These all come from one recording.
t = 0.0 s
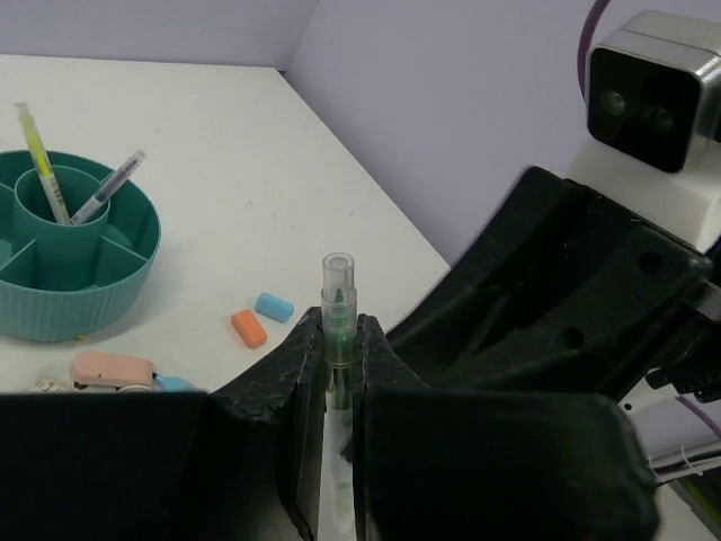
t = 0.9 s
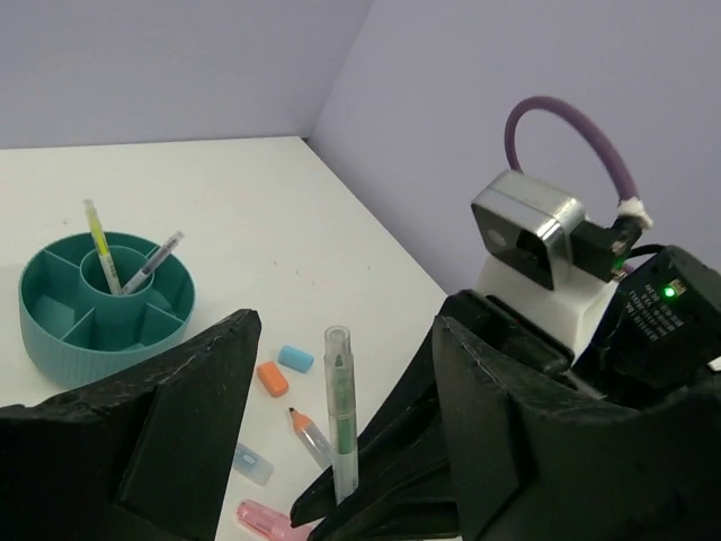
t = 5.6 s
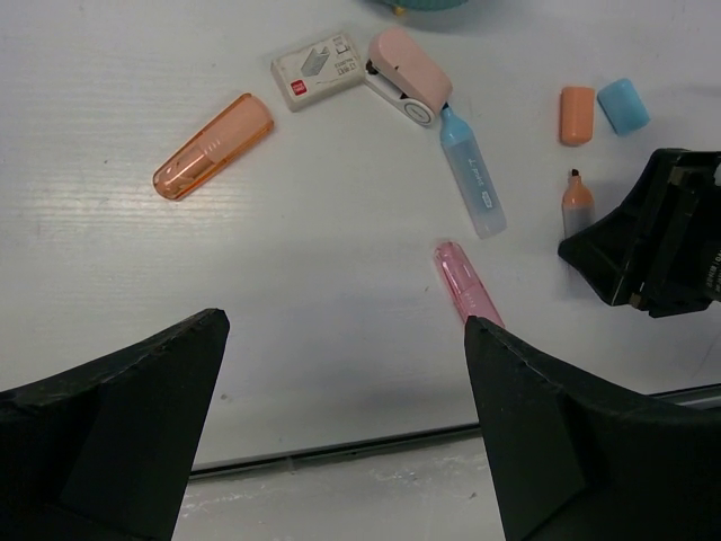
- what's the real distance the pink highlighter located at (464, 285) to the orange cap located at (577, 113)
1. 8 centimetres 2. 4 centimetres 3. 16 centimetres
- 3
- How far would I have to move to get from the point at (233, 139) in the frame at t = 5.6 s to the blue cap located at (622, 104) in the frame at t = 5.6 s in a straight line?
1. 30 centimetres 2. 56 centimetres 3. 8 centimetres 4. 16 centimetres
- 1
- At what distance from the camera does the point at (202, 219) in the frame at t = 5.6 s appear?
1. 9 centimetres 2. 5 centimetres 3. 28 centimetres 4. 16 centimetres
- 3
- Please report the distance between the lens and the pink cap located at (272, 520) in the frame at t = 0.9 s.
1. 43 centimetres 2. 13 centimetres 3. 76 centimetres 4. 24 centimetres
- 1
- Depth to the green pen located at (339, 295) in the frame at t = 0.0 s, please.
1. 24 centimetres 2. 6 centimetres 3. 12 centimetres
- 3
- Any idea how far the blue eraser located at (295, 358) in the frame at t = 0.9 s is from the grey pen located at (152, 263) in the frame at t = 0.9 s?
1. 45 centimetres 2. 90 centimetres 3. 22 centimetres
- 3
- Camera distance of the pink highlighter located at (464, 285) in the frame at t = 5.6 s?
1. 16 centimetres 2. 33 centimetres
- 2
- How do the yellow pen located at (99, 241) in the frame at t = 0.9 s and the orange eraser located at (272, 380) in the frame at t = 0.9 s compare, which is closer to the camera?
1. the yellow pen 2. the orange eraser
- 1
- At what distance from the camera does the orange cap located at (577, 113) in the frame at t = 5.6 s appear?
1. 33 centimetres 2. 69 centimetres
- 1
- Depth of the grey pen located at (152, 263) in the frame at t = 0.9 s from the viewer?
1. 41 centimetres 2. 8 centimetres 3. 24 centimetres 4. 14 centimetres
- 1
